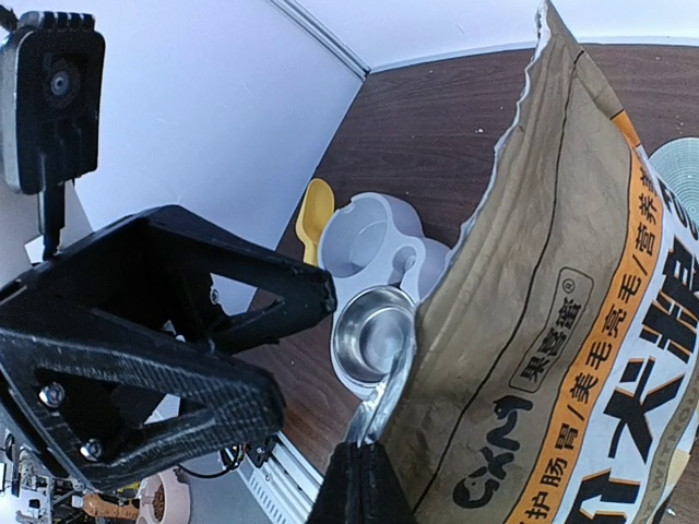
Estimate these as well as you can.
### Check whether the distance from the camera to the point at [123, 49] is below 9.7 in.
no

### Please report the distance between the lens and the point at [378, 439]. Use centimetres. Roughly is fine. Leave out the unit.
9

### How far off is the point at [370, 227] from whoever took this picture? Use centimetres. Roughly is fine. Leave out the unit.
53

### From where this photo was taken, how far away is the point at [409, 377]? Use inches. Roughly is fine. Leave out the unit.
4

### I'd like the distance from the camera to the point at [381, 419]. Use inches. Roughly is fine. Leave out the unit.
4

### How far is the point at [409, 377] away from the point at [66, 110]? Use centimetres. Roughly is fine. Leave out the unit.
13

